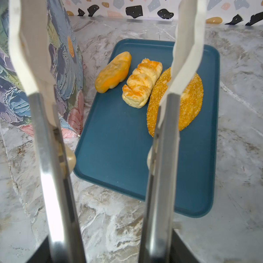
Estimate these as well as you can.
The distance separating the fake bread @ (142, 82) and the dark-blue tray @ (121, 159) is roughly 6 inches.
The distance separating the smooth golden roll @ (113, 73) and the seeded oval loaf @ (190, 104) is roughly 7 inches.
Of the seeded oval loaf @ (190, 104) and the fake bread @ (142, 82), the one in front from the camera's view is the seeded oval loaf.
